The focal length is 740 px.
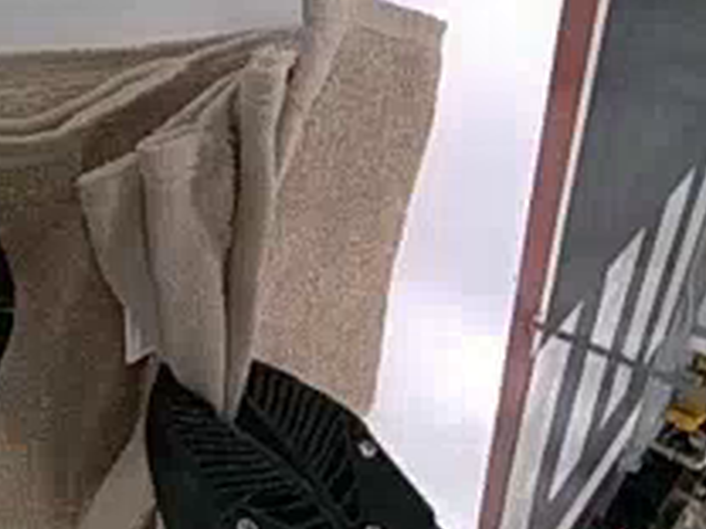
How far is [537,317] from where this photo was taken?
12.184ft

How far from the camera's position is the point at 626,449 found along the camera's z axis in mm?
7512

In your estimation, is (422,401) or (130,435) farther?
(422,401)

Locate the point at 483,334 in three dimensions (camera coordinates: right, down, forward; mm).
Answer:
(101, 56, 595)

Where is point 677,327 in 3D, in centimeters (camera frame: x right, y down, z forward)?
(298.9, 60.0, 725.2)

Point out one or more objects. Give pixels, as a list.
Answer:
- towel (354, 222)

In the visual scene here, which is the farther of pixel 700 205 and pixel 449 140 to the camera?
pixel 700 205

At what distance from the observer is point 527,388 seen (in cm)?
403.0

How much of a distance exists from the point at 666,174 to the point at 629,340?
4.984ft

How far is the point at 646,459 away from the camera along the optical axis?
834.5cm

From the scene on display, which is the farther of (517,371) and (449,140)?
(517,371)

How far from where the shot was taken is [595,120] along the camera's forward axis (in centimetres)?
339.1

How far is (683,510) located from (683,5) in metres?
6.119

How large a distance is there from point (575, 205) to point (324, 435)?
3.490 m

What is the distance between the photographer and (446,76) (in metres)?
0.397

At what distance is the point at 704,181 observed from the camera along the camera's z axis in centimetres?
586.0

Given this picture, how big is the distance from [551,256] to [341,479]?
345.6 cm

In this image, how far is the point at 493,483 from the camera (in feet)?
13.636
